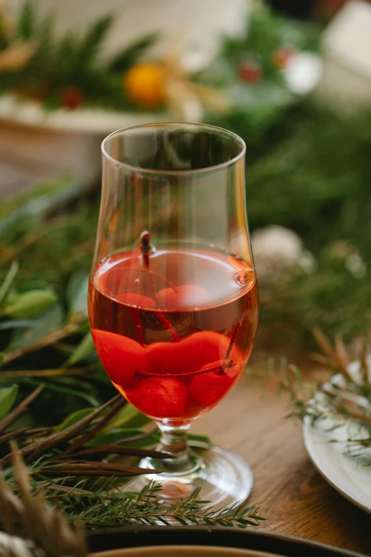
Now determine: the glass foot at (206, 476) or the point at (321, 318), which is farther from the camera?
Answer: point at (321, 318)
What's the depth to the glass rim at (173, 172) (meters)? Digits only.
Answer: 0.448
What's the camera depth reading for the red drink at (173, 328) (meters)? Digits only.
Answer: 0.459
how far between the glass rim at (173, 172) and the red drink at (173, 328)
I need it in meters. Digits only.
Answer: 0.071
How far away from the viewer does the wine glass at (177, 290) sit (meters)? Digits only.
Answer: 0.462
